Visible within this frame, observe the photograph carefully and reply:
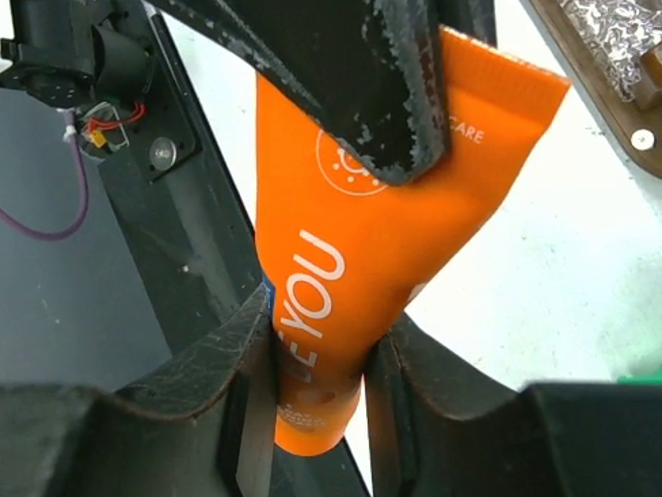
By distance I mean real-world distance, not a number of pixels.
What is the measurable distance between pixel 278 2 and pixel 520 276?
34.1cm

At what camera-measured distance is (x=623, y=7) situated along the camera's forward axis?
0.810 feet

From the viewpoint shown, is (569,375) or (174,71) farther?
(174,71)

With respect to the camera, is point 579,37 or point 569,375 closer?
point 579,37

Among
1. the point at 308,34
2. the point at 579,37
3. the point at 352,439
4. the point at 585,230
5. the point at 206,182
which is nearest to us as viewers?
the point at 308,34

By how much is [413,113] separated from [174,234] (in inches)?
18.12

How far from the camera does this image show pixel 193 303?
0.492 metres

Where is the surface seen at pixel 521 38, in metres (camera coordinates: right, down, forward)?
(0.129, -0.142, 0.354)

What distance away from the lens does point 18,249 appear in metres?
0.598

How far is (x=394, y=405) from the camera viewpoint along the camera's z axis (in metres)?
0.078

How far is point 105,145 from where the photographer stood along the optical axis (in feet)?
1.704

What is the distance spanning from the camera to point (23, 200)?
1.926ft

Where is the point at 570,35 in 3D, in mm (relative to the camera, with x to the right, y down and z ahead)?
(145, -128, 316)

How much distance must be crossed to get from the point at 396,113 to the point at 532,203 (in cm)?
32.5

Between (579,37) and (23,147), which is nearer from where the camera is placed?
(579,37)

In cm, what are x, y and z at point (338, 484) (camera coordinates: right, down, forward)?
(0.6, 19.3, 44.4)

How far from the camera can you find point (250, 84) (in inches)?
17.73

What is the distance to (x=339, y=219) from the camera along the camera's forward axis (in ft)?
0.269

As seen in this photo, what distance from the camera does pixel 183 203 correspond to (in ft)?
1.599

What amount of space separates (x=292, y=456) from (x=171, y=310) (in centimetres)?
17.3

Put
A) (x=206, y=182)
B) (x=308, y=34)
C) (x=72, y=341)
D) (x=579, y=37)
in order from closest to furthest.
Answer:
(x=308, y=34) → (x=579, y=37) → (x=206, y=182) → (x=72, y=341)

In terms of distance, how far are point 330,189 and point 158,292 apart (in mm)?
463
